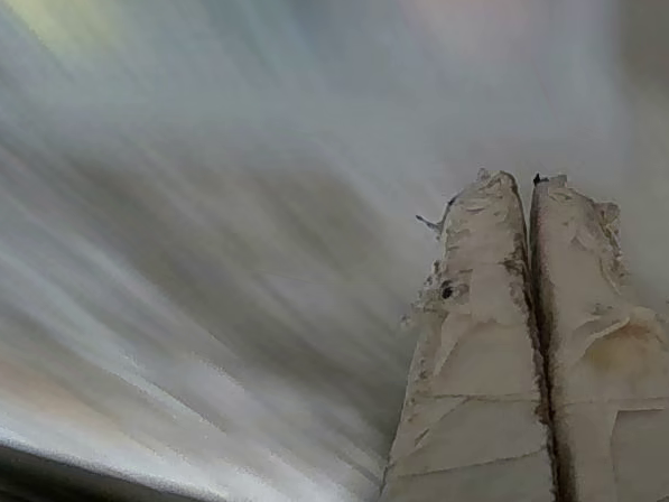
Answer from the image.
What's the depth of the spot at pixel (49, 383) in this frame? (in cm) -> 95.3 centimetres
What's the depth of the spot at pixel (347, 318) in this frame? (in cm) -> 53.6 centimetres
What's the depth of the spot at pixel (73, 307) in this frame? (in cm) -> 73.0 centimetres
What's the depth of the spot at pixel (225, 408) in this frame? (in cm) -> 78.0 centimetres
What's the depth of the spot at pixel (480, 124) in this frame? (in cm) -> 34.1 centimetres
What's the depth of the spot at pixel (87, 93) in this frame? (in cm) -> 45.5 centimetres
